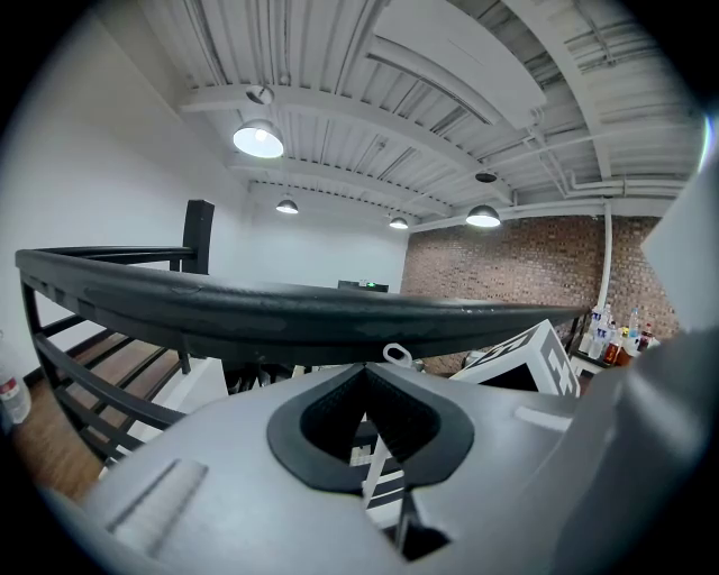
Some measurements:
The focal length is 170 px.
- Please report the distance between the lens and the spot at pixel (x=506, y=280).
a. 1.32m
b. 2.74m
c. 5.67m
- b
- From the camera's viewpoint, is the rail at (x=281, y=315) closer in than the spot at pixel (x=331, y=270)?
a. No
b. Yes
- b
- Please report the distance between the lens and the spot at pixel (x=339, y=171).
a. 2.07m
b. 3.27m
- b
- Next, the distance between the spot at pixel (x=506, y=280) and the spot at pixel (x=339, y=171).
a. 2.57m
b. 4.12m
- b
